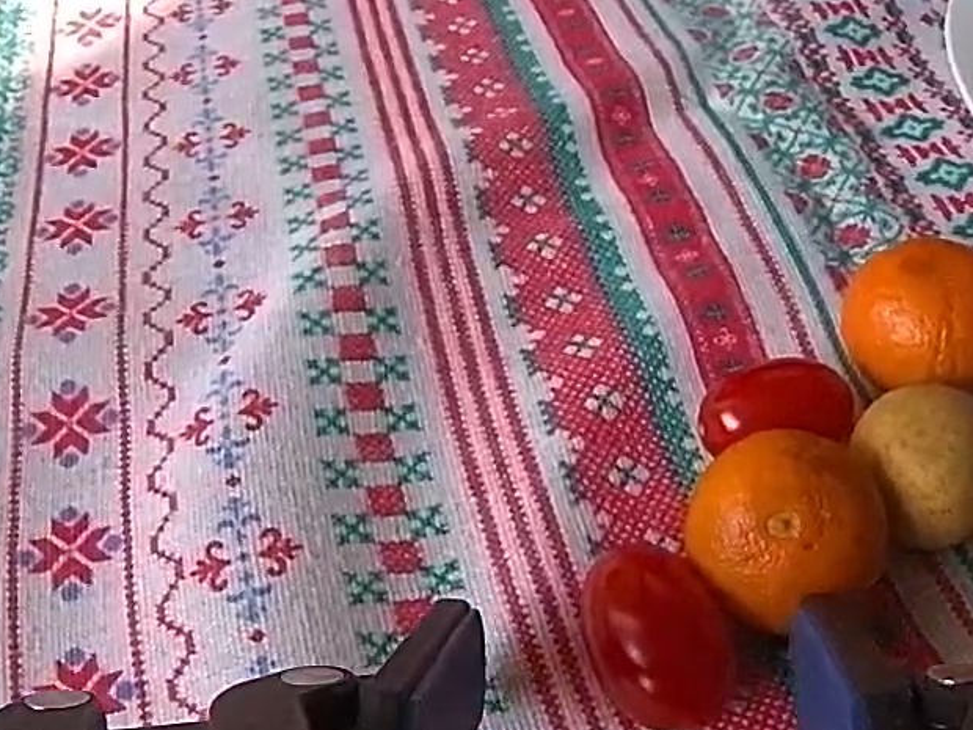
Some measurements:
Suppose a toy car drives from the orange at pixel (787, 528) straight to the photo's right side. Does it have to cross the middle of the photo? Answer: no
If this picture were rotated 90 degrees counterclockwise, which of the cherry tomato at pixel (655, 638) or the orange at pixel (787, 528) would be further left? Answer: the orange
